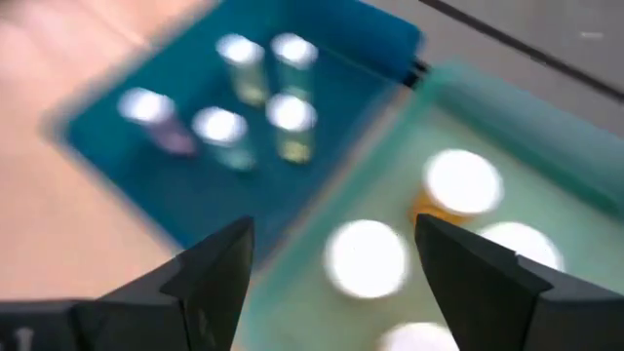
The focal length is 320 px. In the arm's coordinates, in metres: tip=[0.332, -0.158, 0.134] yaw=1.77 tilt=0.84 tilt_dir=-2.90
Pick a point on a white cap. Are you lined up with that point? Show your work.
White cap: at (462, 178)
Spot straight below the gripper: (338, 274)
Error right in the image ≈ 0.080 m
Error up in the image ≈ 0.055 m
Image right, in the arm's axes = (cos(yaw), sin(yaw)) = (cos(1.77), sin(1.77)) = (-0.198, 0.980)
Image up, in the arm's axes = (-sin(yaw), cos(yaw)) = (-0.980, -0.198)
Move = error right · image right + error up · image up = 0.080 · (-0.198, 0.980) + 0.055 · (-0.980, -0.198) = (-0.070, 0.068) m
New position = tip + move = (0.332, -0.158) + (-0.070, 0.068) = (0.262, -0.090) m
Length of the move = √((-0.070)² + 0.068²) = 0.098 m
Lined up (within 0.02 m)? 0.098 ≥ 0.02, so no
